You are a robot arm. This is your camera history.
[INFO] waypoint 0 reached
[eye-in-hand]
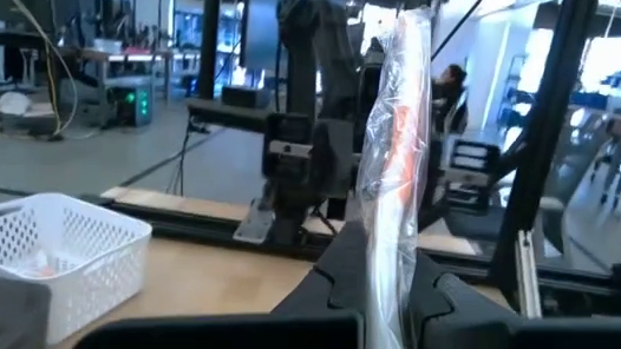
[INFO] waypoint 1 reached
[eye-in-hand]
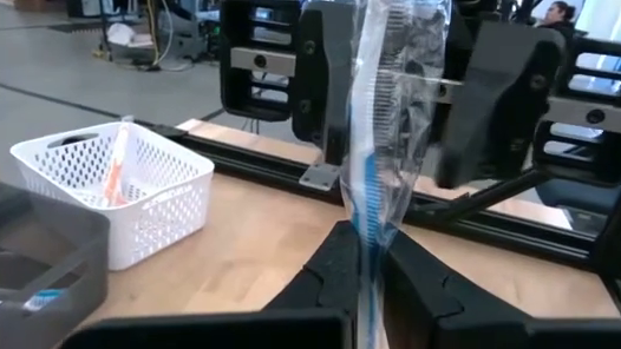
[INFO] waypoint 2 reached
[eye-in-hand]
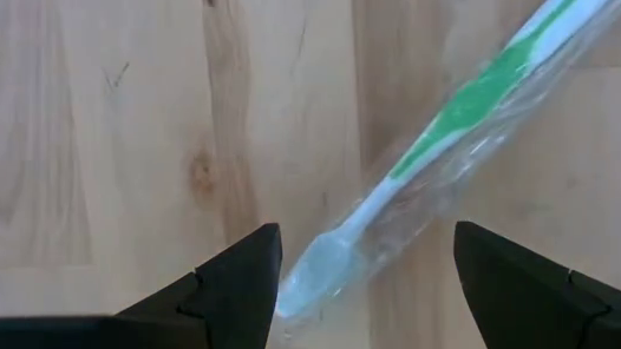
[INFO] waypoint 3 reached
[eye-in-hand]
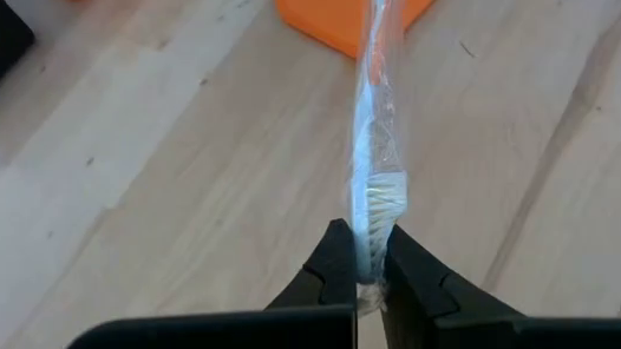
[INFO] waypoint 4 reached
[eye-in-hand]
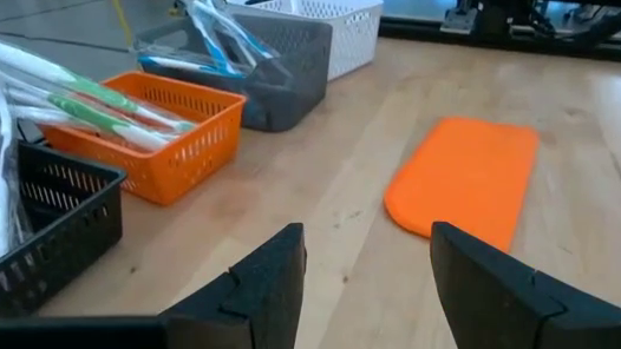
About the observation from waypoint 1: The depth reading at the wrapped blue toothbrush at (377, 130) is 9.1 cm.
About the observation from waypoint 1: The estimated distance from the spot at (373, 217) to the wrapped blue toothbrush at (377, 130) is 2.1 cm.
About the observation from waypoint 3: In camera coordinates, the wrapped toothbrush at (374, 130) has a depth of 11.5 cm.
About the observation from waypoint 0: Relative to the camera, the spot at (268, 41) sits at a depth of 97.8 cm.
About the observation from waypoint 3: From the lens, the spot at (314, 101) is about 21.1 cm away.
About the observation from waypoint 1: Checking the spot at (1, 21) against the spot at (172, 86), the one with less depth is the spot at (172, 86).
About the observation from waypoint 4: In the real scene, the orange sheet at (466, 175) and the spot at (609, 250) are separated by 11.3 cm, point to point.
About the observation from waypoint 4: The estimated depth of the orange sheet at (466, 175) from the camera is 32.2 cm.
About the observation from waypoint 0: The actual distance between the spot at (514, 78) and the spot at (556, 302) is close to 408.9 cm.
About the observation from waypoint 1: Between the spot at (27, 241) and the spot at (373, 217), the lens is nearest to the spot at (373, 217).
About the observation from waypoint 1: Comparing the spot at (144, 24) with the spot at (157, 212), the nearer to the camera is the spot at (157, 212).
